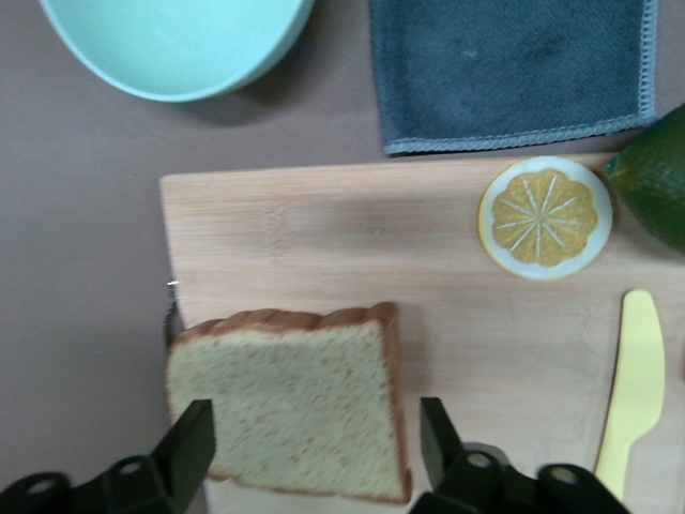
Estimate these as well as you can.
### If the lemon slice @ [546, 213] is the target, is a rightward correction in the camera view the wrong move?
no

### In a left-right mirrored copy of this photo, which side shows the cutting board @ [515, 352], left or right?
left

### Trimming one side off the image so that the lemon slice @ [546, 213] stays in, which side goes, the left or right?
left

